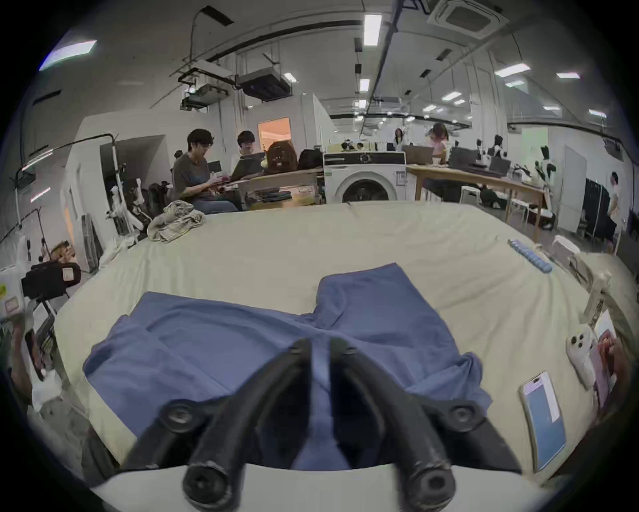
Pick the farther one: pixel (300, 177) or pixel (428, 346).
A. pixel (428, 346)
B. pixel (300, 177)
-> B
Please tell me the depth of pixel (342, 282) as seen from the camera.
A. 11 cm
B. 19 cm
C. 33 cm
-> C
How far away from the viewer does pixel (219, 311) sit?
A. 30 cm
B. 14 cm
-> A
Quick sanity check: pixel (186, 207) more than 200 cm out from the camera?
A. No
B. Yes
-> A
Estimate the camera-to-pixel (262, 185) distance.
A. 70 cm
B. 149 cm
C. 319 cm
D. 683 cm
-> B
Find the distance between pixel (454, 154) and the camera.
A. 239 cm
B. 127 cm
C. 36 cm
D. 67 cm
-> B
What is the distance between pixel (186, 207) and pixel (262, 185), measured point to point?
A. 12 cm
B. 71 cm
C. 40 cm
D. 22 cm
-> B
